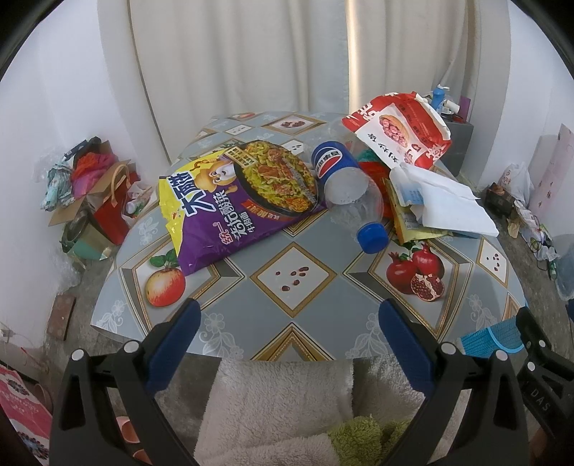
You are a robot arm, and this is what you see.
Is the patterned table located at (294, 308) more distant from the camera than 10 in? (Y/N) N
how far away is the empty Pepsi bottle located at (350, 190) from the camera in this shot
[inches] Approximately 9.7 in
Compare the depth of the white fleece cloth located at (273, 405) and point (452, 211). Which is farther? Point (452, 211)
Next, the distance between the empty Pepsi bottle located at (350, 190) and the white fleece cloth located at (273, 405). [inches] Approximately 9.5 in
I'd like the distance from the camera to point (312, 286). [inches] Approximately 8.5 in
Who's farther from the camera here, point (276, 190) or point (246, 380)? Point (276, 190)
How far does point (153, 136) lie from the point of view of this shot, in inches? Approximately 39.4 in
